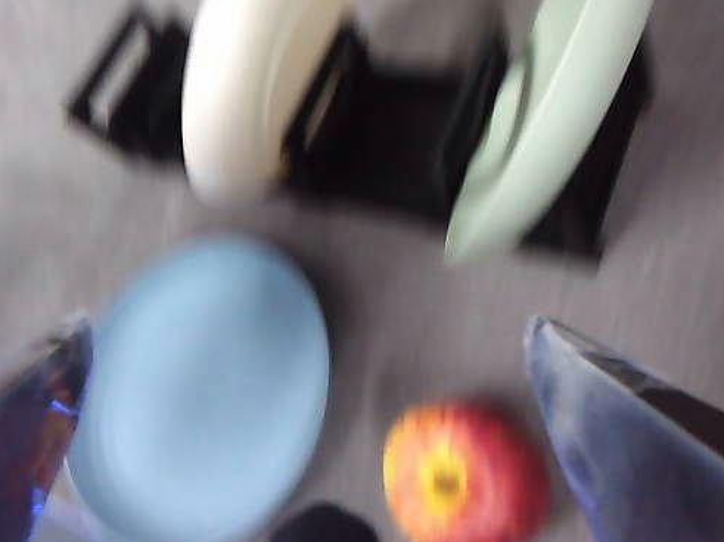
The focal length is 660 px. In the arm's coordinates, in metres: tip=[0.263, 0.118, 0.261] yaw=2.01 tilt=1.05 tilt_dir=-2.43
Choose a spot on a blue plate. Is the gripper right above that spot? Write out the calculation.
Blue plate: at (195, 438)
Going straight down, the gripper lands at: (502, 509)
Gap right in the image ≈ -0.194 m
Gap up in the image ≈ 0.066 m
Image right, in the arm's axes = (cos(yaw), sin(yaw)) = (cos(2.01), sin(2.01)) = (-0.425, 0.905)
Image up, in the arm's axes = (-sin(yaw), cos(yaw)) = (-0.905, -0.425)
Move = gap right * image right + gap up * image up = -0.194 * (-0.425, 0.905) + 0.066 * (-0.905, -0.425) = (0.023, -0.204) m
Goal = tip + move = (0.263, 0.118) + (0.023, -0.204) = (0.286, -0.086) m
Length of the move = sqrt(0.023^2 + (-0.204)^2) = 0.205 m
Lined up (within 0.02 m)? 0.205 >= 0.02, so no
